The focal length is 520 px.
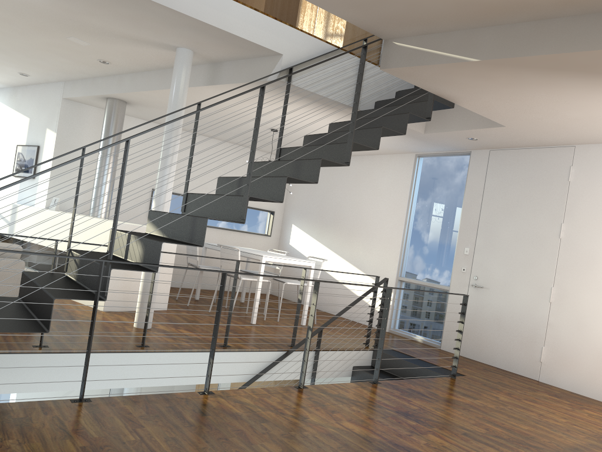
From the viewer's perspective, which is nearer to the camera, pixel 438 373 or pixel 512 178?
pixel 438 373

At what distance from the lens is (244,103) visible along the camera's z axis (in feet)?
17.0

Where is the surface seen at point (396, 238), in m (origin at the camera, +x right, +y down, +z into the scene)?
(1.17, -0.02, 6.41)

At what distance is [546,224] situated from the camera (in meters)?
4.92

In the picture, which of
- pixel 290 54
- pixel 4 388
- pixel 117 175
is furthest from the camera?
pixel 117 175

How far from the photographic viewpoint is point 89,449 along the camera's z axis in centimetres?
208

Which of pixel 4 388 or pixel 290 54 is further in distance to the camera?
pixel 290 54

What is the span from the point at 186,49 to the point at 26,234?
3025 millimetres

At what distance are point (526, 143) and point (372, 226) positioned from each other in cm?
226

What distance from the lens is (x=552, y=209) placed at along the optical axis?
16.0ft

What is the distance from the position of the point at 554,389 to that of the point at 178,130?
3.96 metres

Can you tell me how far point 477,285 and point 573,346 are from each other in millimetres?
1074

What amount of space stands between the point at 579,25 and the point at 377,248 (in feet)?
13.3

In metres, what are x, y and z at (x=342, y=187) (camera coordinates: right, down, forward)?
(0.58, -0.73, 7.33)

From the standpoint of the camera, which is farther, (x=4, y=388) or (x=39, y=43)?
(x=39, y=43)

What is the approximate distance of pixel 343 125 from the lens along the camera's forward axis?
4393mm

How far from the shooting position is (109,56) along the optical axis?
16.4 ft

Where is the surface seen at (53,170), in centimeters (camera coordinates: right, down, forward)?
(-301, -83, 634)

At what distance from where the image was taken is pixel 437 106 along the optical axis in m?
4.12

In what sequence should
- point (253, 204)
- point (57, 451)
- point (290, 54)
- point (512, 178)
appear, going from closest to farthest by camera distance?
point (57, 451), point (290, 54), point (512, 178), point (253, 204)

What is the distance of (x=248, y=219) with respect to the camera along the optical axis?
26.7 ft

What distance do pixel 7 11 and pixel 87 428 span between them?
3.57 meters

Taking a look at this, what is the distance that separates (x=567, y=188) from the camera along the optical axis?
4.80 m
